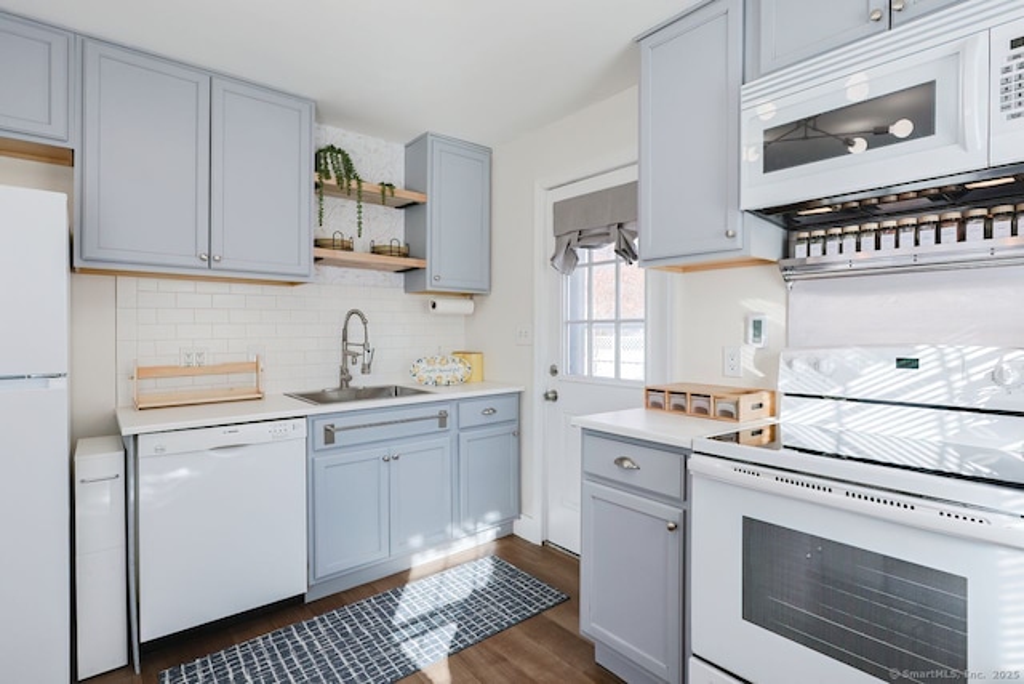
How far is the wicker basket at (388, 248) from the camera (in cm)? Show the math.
Endpoints: (370, 245), (409, 248)
Actual span ≈ 25.0 cm
Span in the image = √((409 − 370)² + (248 − 245)²) = 39 px
Focal length ≈ 530 px
Depth = focal length × actual span ÷ span in the image = 530 × 25.0 ÷ 39 = 339.7 cm
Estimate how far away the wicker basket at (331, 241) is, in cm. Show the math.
Endpoints: (314, 239), (353, 242)
Actual span ≈ 22.7 cm
Span in the image = √((353 − 314)² + (242 − 239)²) = 39 px
Depth = focal length × actual span ÷ span in the image = 530 × 22.7 ÷ 39 = 308.5 cm
